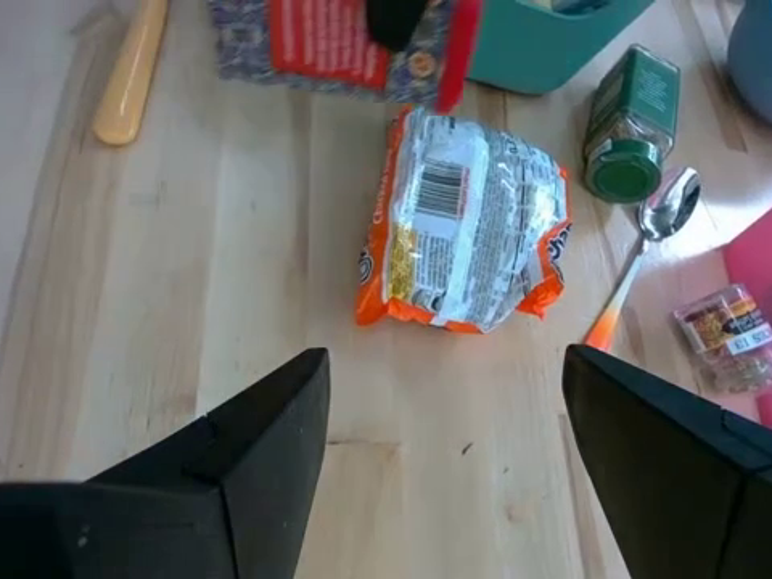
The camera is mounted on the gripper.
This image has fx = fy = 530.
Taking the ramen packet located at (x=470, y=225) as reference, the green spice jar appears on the right side in the photo.
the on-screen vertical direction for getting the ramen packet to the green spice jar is up
